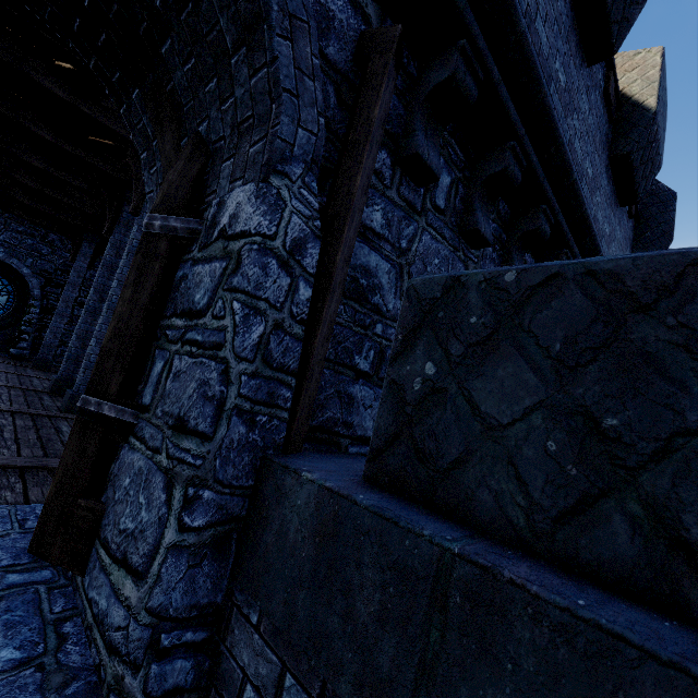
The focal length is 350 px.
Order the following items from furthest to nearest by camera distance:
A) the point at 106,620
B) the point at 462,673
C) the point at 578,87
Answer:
the point at 578,87 → the point at 106,620 → the point at 462,673

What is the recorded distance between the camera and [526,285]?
1.29m

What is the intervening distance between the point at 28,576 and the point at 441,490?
7.62ft

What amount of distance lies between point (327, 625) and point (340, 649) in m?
0.08

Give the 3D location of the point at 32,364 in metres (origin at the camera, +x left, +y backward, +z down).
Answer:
(11.39, -12.55, 0.57)

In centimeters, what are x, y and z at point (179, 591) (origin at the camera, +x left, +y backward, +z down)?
(67, -138, 96)

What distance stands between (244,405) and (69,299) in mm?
15519

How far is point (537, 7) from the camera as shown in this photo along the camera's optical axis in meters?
2.95

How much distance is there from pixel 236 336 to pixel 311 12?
1.73 metres

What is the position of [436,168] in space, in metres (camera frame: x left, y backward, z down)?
(-0.64, -2.54, -1.32)

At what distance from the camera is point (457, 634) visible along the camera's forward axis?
876mm

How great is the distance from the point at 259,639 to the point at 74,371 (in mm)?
9602

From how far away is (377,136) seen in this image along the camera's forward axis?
212 cm

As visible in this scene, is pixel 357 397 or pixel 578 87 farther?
pixel 578 87

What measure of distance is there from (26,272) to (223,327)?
18.1 m

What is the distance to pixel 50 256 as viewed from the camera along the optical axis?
48.6 ft

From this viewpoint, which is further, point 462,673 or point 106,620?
point 106,620

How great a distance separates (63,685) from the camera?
137cm

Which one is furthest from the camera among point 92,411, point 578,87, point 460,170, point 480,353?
point 578,87

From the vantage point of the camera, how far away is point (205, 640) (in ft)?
4.84

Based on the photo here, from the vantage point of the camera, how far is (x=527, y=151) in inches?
126

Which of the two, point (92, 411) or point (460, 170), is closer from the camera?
point (92, 411)

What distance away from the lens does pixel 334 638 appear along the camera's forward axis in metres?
1.10
